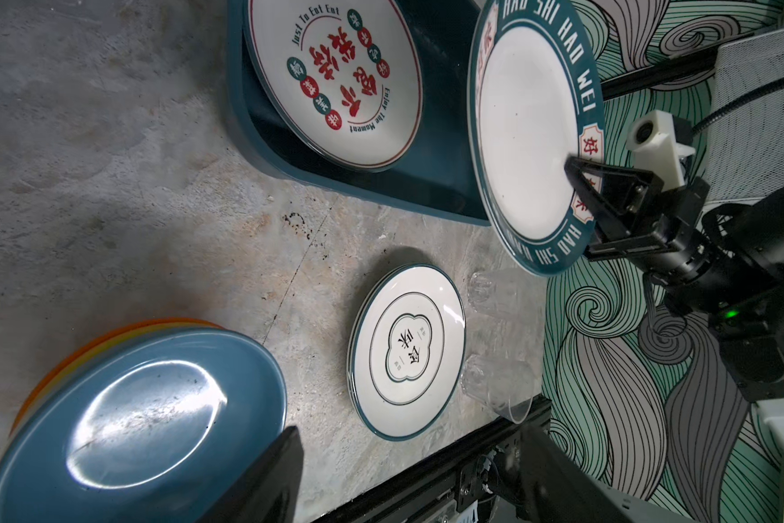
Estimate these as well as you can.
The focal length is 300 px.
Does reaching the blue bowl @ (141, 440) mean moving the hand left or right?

left

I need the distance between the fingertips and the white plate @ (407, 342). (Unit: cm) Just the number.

29.4

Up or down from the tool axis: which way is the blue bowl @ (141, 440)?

down

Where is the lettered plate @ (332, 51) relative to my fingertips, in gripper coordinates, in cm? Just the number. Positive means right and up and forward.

(-7.2, 13.1, 29.3)

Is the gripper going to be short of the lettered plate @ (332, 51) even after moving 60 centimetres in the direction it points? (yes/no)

No.

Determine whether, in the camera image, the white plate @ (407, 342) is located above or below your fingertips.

Above.

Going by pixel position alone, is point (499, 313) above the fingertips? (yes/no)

Yes.

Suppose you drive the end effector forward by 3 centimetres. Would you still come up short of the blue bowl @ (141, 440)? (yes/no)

Yes.

